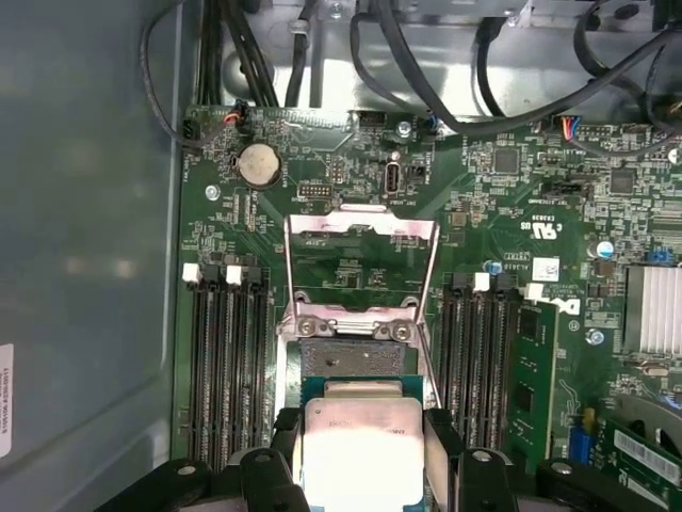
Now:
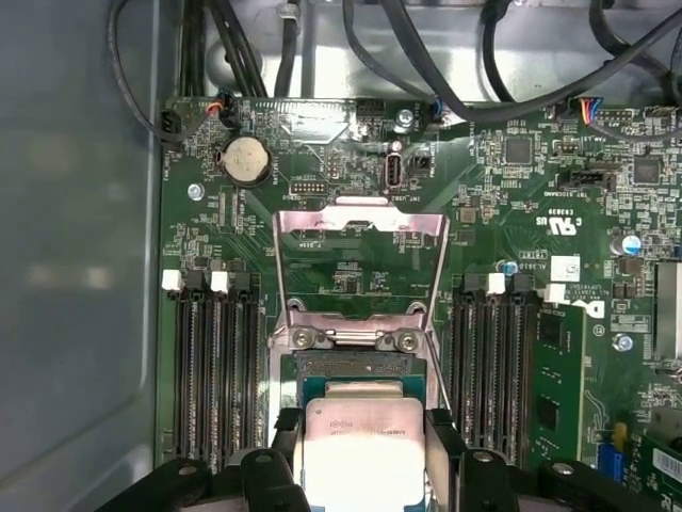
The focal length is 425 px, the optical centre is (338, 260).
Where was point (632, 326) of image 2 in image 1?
[604, 323]
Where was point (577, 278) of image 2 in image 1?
[556, 279]
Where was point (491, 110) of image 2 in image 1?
[482, 124]
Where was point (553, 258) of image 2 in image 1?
[535, 260]
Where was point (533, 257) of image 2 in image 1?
[517, 258]
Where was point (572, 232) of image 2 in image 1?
[553, 236]
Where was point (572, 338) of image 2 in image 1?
[547, 332]
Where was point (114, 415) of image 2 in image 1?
[139, 391]
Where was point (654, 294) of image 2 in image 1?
[625, 294]
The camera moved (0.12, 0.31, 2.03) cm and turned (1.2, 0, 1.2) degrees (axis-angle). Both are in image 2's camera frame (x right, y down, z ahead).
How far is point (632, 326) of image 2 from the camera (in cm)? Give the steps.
Same point in image 1: (604, 323)
Lens distortion: small
Corrected for the turn = (604, 323) rotated by (-1.2, 0, -1.2) degrees = (606, 327)
Parallax in x = 606 − 632 = -26 px
Pixels from centre = 606 − 338 = 268 px
Depth = (focal length × move right − pixels from centre × move ahead) ÷ parallax = (425 × 0.12 − 268 × 2.03) ÷ (-26) = (51 − 544.04) ÷ (-26) = -493.04 ÷ (-26) = 19.0 cm
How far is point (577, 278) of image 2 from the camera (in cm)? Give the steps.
Same point in image 1: (556, 279)
Lens distortion: small
Corrected for the turn = (556, 279) rotated by (-1.2, 0, -1.2) degrees = (557, 283)
Parallax in x = 557 − 577 = -20 px
Pixels from centre = 557 − 338 = 219 px
Depth = (focal length × move right − pixels from centre × move ahead) ÷ parallax = (425 × 0.12 − 219 × 2.03) ÷ (-20) = (51 − 444.57) ÷ (-20) = -393.57 ÷ (-20) = 19.7 cm
